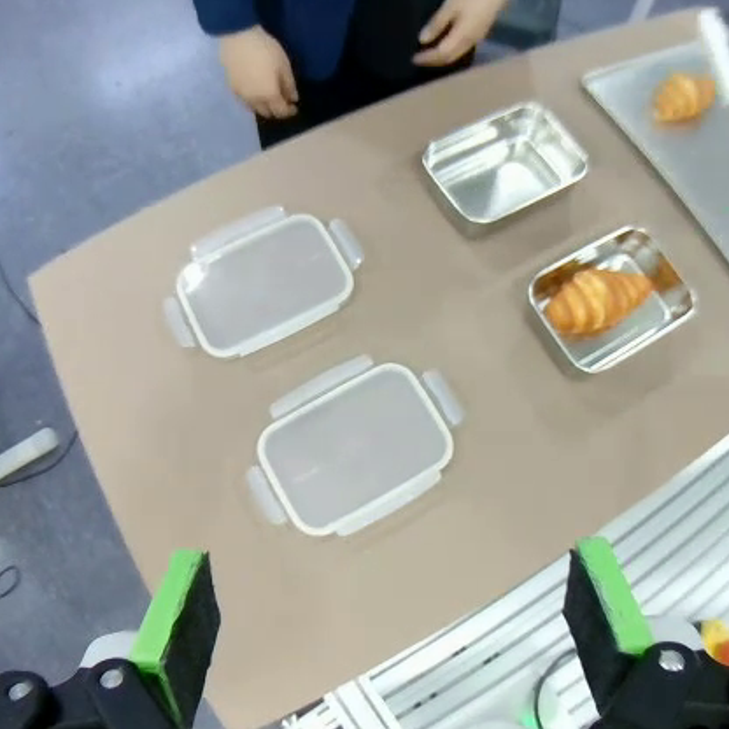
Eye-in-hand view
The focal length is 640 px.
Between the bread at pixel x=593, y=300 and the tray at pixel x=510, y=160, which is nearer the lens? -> bread
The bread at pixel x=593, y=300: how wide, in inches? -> 2.9
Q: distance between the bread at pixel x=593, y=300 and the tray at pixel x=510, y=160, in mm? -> 235
